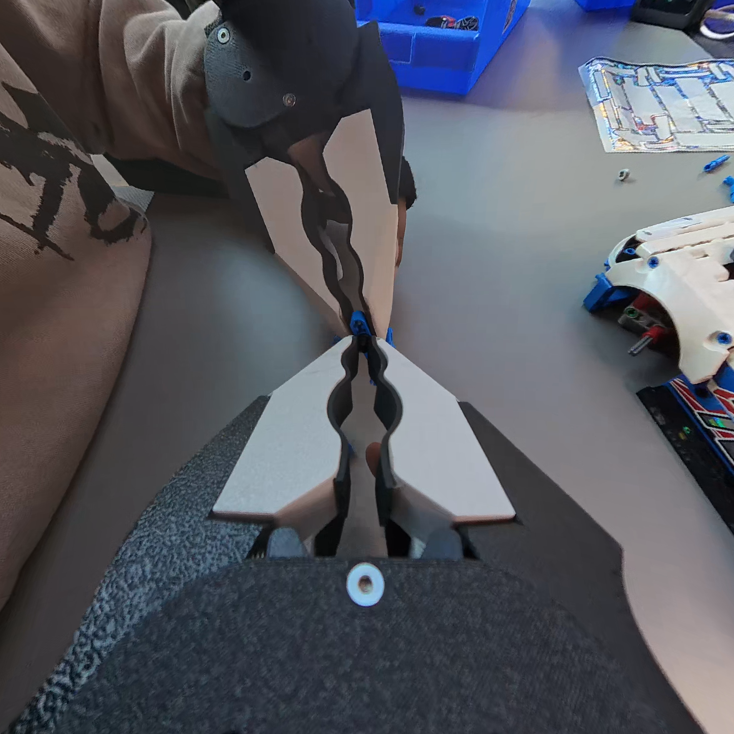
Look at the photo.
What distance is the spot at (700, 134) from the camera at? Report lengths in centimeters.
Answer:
approximately 27.2 cm
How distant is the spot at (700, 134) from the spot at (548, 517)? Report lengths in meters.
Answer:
approximately 0.405 m
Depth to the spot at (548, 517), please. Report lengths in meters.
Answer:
approximately 0.063 m
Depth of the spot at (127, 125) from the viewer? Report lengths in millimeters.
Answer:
approximately 245 mm
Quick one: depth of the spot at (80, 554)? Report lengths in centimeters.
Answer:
approximately 15.5 cm
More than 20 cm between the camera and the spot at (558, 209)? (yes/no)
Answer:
yes
